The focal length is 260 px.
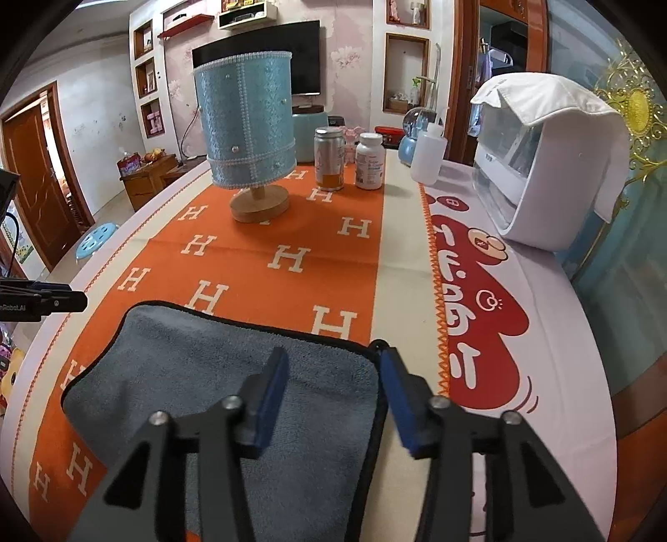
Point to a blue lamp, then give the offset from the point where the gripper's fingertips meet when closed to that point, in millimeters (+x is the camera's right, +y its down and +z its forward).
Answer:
(245, 137), offset (-110, -218, 130)

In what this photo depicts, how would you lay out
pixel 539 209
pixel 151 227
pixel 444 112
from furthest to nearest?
pixel 444 112, pixel 151 227, pixel 539 209

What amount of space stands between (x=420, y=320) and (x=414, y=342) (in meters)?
0.027

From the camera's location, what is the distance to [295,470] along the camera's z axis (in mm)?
137

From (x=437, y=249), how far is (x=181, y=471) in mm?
349

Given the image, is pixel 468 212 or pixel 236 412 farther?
pixel 468 212

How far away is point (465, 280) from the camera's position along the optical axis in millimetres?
285

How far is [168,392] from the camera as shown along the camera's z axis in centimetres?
17.4

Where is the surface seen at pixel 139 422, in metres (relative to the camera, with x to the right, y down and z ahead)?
(-0.170, 0.117, 0.148)

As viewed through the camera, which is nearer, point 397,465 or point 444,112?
point 397,465

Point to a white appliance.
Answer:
[542, 167]

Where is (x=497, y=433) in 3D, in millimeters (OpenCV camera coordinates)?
(55, 49, 62)

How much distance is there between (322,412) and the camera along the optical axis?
0.559 ft

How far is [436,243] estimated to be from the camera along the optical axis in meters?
0.336

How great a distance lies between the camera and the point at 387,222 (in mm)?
365

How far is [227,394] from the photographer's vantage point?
178 millimetres

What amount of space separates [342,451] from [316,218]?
0.311 meters

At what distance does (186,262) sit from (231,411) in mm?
300

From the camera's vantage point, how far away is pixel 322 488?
127 mm
